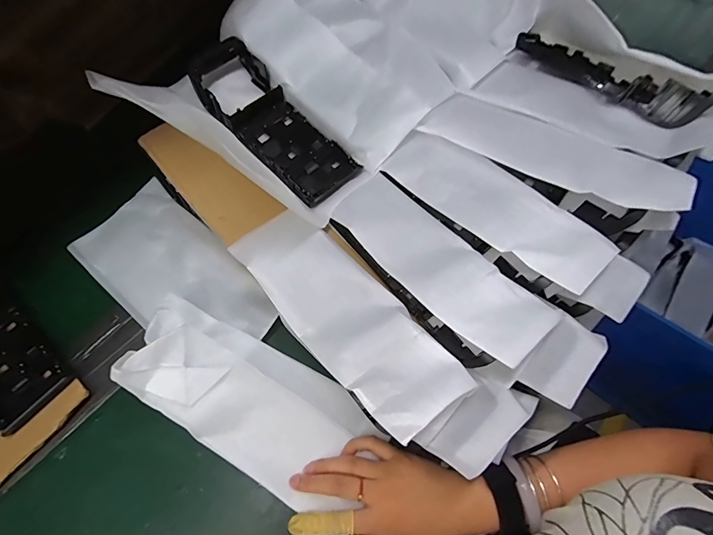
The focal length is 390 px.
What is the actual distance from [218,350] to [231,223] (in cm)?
13.9

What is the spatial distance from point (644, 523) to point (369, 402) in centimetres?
17.4

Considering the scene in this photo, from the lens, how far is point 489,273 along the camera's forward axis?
0.361 metres

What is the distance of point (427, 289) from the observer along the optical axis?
0.353m

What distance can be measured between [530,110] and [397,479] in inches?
16.07

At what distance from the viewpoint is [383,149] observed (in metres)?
0.433

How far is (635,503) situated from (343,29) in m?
0.524

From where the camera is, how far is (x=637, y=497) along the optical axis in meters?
0.234

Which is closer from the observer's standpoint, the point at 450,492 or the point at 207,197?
the point at 450,492

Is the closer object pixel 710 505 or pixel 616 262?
pixel 710 505

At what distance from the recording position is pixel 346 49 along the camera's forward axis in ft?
1.541

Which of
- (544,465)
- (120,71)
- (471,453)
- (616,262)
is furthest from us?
(120,71)

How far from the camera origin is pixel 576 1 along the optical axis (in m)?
0.478

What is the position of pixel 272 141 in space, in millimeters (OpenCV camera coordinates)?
(-98, -143, 451)

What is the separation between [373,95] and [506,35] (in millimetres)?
204

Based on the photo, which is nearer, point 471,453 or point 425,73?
point 471,453

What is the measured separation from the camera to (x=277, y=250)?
0.366m

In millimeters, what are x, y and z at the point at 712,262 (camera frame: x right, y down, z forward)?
(964, -8, 1130)

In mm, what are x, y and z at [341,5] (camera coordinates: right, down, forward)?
(-21, -323, 504)

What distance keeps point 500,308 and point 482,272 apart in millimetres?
43

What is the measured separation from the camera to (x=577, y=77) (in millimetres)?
504

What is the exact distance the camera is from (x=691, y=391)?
2.780 feet

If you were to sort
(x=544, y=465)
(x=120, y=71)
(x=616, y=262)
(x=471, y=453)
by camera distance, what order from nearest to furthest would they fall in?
(x=471, y=453)
(x=544, y=465)
(x=616, y=262)
(x=120, y=71)
